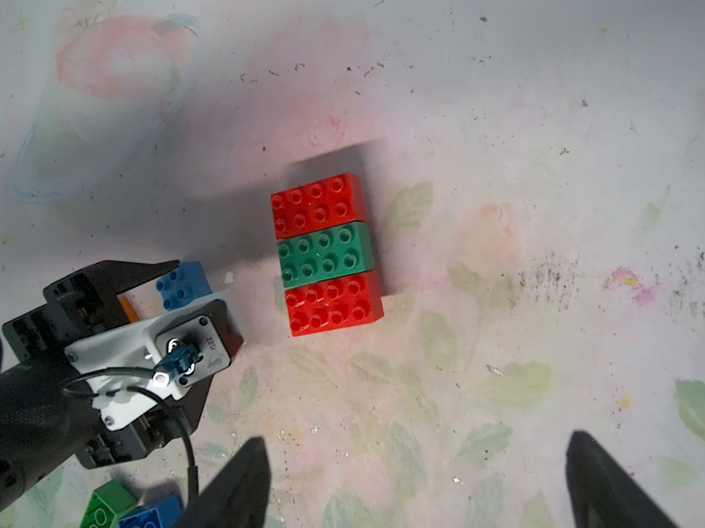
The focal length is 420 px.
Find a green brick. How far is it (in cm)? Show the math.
Location: (329, 253)
Endpoints: (280, 265), (370, 244)
Apparent span = √((370 − 280)² + (265 − 244)²) = 92 px
True span ≈ 6.7 cm
Depth = focal length × true span / apparent span = 420 × 6.7 / 92 = 30.6 cm
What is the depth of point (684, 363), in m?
0.256
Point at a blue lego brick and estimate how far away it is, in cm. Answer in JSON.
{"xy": [181, 287], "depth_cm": 33.7}
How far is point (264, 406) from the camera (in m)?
0.343
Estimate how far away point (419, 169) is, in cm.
31.1
